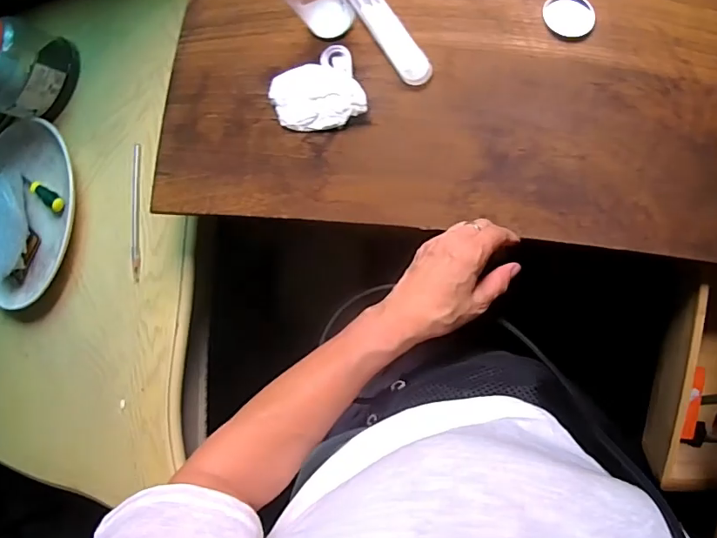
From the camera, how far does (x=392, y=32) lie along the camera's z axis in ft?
1.634

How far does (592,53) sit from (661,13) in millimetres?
91

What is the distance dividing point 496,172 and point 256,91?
267 mm

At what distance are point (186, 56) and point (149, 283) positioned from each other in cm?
30.8

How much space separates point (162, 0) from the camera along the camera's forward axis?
79.2cm

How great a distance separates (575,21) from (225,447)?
0.482m

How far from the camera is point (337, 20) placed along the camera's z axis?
1.621 ft

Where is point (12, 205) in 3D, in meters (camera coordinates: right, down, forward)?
(-0.537, -0.107, 0.702)

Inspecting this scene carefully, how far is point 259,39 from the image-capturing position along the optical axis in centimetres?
55.2

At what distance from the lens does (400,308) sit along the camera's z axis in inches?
15.86

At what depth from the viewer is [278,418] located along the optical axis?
0.376m

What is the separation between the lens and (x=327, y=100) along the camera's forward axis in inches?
19.95

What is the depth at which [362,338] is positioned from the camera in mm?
398

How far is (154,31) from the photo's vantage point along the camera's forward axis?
2.444ft

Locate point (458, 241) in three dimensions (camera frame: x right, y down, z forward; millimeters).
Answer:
(78, -22, 412)

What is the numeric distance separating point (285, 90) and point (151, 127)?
0.284 m

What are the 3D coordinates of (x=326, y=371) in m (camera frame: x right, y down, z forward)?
(-0.024, 0.075, 0.389)

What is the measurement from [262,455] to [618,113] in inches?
16.70
